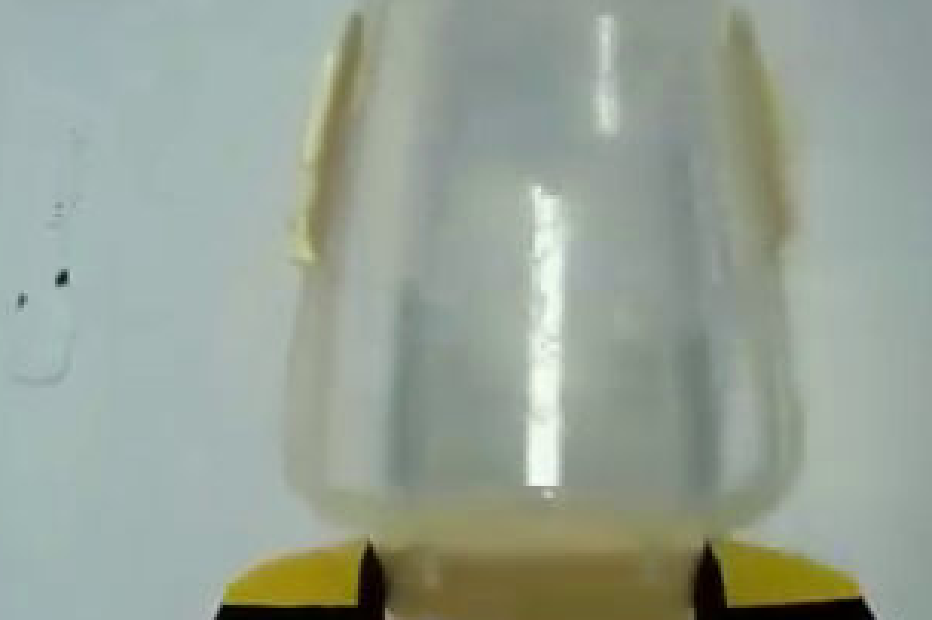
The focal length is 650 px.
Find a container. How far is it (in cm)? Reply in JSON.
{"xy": [539, 380], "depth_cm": 18.9}
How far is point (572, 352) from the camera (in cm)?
19.3
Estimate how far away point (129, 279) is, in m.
0.259
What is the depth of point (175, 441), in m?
0.224
